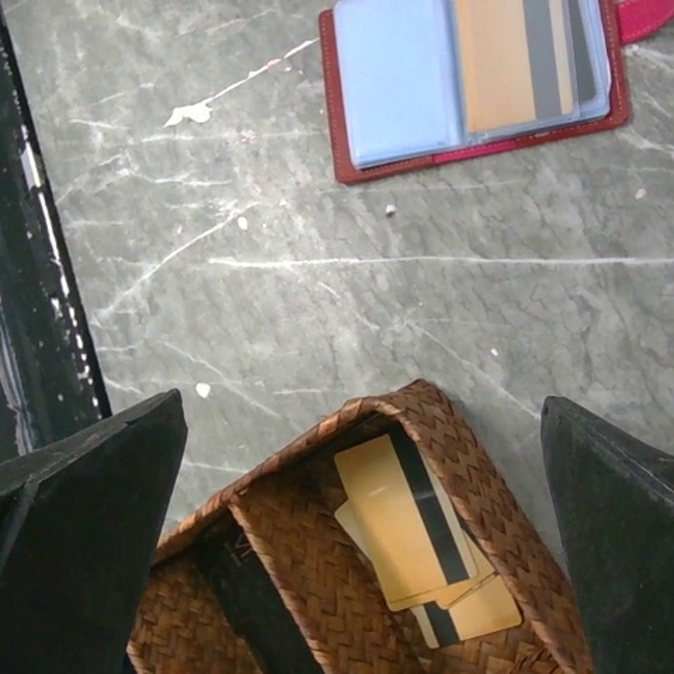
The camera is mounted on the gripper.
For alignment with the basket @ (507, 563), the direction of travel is right.
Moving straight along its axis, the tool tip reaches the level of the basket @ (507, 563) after 0.7 centimetres.
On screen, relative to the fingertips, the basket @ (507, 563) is lower.
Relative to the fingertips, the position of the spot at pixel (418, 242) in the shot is higher.
